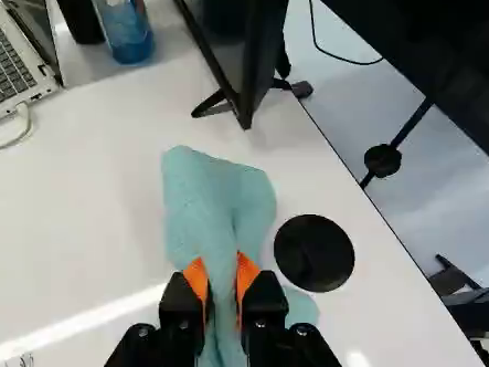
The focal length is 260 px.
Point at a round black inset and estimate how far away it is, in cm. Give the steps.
Location: (314, 251)
Edge pixels: (284, 223), (343, 282)
Size in pixels = √((343 − 284)² + (282 − 223)²) = 83 px
Actual size ≈ 8.9 cm
Distance = focal length × actual size / size in pixels = 260 × 8.9 / 83 = 27.9 cm
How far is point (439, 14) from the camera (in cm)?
28.5
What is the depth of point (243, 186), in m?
0.22
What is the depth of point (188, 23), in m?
0.40
